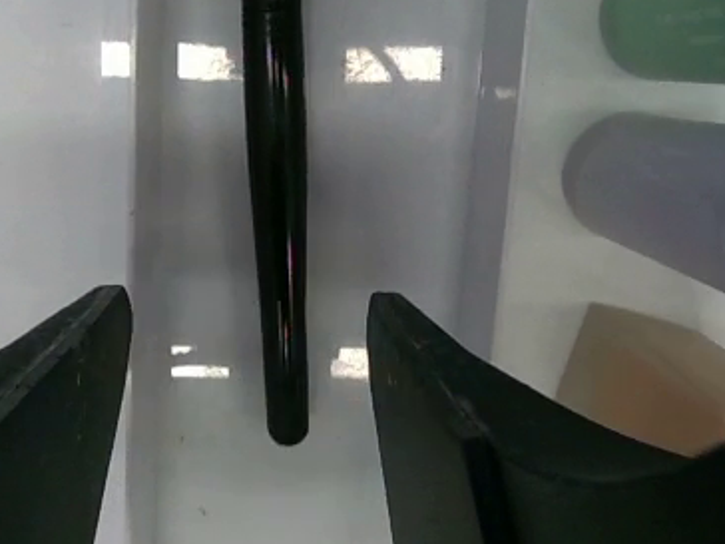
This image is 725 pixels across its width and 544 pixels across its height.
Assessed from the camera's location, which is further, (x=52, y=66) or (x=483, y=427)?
(x=52, y=66)

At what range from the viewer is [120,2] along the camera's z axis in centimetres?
17.5

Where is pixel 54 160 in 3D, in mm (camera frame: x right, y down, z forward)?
(-76, -27, 183)

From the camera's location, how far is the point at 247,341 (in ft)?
0.66

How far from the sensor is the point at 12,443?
0.09m

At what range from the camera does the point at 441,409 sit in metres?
0.09

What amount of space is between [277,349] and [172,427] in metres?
0.04

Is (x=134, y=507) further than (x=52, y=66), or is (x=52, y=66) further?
(x=134, y=507)

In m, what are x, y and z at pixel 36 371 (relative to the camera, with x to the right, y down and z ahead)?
(-0.042, 0.013, 0.098)

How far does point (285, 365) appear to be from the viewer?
0.630ft

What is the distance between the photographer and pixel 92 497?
0.412 feet

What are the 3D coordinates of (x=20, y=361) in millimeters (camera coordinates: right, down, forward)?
(-46, 12, 100)

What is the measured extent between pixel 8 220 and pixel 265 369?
74mm

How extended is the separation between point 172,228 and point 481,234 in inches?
3.03

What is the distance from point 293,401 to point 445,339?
0.283 feet

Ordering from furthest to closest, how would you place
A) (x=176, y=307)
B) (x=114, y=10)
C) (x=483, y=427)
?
(x=176, y=307) → (x=114, y=10) → (x=483, y=427)

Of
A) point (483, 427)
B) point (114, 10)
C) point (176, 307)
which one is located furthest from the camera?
point (176, 307)

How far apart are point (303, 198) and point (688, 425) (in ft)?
0.30

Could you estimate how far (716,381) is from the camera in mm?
168

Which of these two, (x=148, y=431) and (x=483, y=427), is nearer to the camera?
(x=483, y=427)

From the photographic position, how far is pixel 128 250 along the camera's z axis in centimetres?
18.6

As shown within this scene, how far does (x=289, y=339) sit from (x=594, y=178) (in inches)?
3.16

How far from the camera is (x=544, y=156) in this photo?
19.6cm
